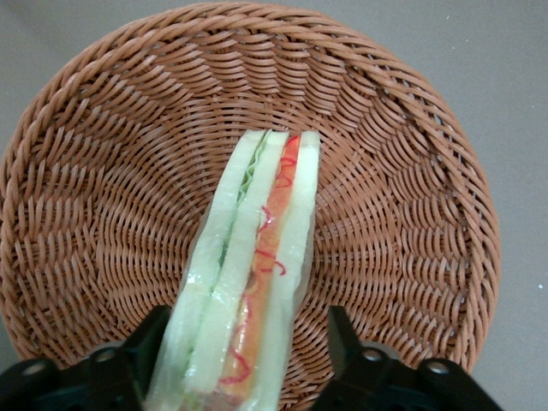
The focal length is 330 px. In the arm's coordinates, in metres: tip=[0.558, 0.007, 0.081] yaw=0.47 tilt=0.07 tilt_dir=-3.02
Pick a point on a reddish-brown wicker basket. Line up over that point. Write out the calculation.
Reddish-brown wicker basket: pixel (111, 187)
Spot straight below the gripper: (251, 316)
Error right in the picture ≈ -0.106 m
Error up in the picture ≈ 0.059 m
Picture right, in the arm's axes = (cos(yaw), sin(yaw)) = (cos(0.47), sin(0.47)) = (0.892, 0.453)
Picture up, in the arm's axes = (-sin(yaw), cos(yaw)) = (-0.453, 0.892)
Move = error right × picture right + error up × picture up = -0.106 × (0.892, 0.453) + 0.059 × (-0.453, 0.892) = (-0.121, 0.005) m
Goal = tip + move = (0.558, 0.007) + (-0.121, 0.005) = (0.437, 0.012) m
Distance to move = √((-0.121)² + 0.005²) = 0.121 m
Already lined up (within 0.02 m)? 0.121 ≥ 0.02, so no
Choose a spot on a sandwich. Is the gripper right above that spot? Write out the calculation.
Sandwich: pixel (257, 247)
Spot straight below the gripper: (251, 316)
Error right in the picture ≈ 0.005 m
Error up in the picture ≈ 0.038 m
Picture right, in the arm's axes = (cos(yaw), sin(yaw)) = (cos(0.47), sin(0.47)) = (0.892, 0.453)
Picture up, in the arm's axes = (-sin(yaw), cos(yaw)) = (-0.453, 0.892)
Move = error right × picture right + error up × picture up = 0.005 × (0.892, 0.453) + 0.038 × (-0.453, 0.892) = (-0.013, 0.036) m
Goal = tip + move = (0.558, 0.007) + (-0.013, 0.036) = (0.545, 0.043) m
Distance to move = √((-0.013)² + 0.036²) = 0.038 m
Lined up (within 0.02 m)? 0.038 ≥ 0.02, so no
